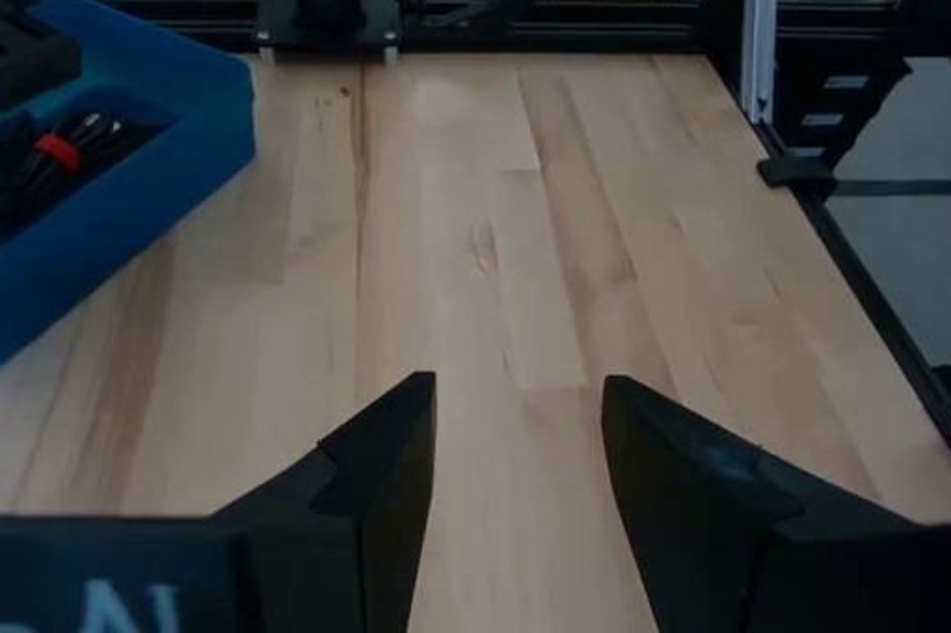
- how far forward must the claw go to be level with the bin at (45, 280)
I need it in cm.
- ~22.2 cm
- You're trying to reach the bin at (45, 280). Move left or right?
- Left
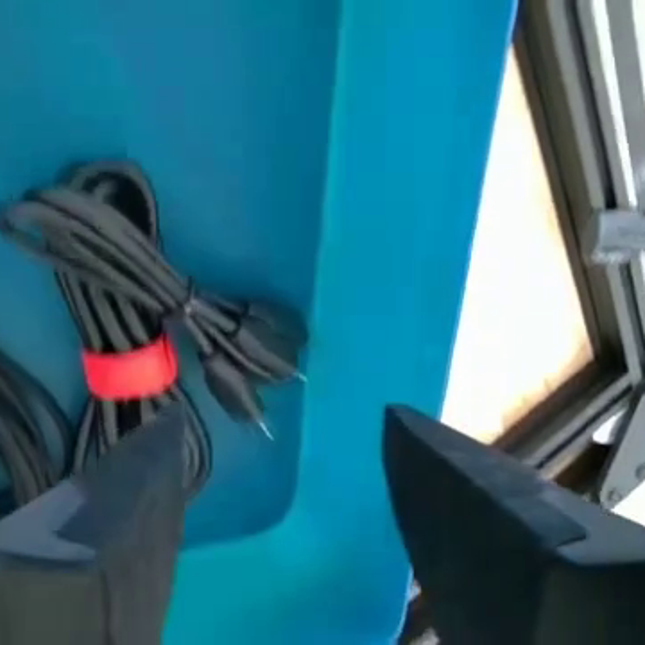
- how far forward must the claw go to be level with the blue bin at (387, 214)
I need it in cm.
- ~10.1 cm
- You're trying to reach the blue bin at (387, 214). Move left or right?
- Right
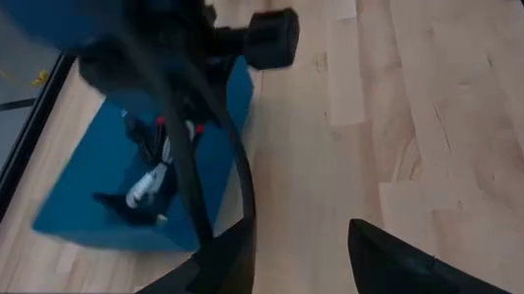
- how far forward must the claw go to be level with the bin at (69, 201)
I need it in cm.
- ~22.6 cm
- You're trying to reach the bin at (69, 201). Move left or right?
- Left
